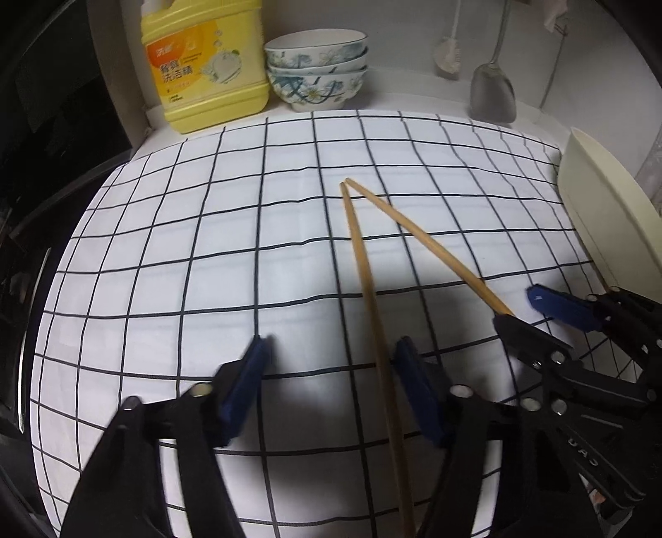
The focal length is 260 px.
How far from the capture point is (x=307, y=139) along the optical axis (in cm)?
21.6

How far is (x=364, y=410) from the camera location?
10.8 centimetres

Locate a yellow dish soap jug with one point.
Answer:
[205,62]

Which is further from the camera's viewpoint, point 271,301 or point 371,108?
point 371,108

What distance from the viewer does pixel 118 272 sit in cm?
14.5

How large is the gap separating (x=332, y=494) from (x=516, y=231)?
0.734 ft

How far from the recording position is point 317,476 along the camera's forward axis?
0.298 feet

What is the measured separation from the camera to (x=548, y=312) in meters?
0.125

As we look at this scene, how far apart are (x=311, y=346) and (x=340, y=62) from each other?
26.2cm

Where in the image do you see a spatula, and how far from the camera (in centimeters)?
(492, 91), 23.6 centimeters

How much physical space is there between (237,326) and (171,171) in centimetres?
18.3

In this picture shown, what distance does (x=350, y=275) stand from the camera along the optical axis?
0.477 feet

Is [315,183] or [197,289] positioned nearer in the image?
[197,289]

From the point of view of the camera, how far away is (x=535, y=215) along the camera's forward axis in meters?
0.181

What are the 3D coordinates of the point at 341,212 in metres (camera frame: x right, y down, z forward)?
(0.007, -0.044, 0.171)

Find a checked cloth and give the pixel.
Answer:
[207, 248]

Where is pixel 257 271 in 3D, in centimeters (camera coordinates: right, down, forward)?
(-4.4, -0.3, 14.8)

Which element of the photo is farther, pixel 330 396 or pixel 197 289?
pixel 197 289

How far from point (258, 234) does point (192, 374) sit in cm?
9.7

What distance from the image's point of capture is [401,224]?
0.544ft
